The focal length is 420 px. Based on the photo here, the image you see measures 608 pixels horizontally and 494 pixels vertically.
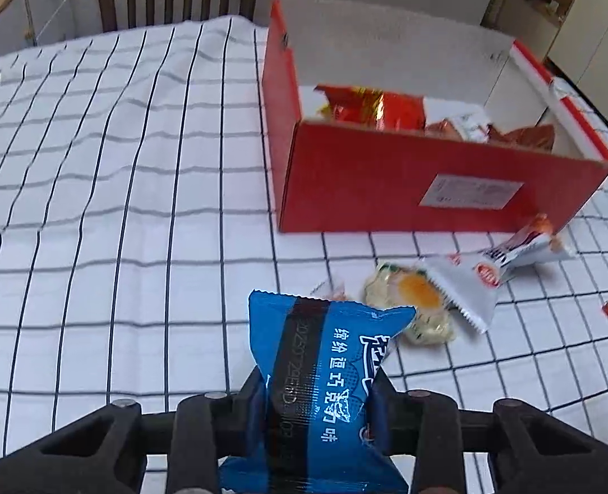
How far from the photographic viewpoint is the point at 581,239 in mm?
368

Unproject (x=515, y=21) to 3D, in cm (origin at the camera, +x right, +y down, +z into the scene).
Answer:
(146.3, -161.7, 237.3)

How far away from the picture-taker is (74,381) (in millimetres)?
224

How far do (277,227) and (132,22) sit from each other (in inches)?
40.25

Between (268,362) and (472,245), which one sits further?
(472,245)

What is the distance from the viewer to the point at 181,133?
36.7cm

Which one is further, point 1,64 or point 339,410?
point 1,64

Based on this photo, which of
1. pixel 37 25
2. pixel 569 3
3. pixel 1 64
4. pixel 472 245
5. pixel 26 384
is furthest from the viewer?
pixel 569 3

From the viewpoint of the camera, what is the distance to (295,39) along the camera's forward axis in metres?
0.38

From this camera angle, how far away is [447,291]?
0.28m

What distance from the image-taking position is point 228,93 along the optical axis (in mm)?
410

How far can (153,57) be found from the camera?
434 millimetres

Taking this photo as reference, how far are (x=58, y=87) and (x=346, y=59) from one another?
1.054ft

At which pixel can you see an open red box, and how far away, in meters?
(434, 182), 0.278 meters

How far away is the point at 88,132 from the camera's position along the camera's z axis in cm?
35.2

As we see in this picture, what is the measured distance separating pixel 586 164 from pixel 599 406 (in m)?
0.19

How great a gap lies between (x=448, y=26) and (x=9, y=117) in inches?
18.88

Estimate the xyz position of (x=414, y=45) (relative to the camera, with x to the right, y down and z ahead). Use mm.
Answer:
(116, -217, 402)

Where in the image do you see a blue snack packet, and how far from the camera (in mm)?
(322, 351), 134 mm
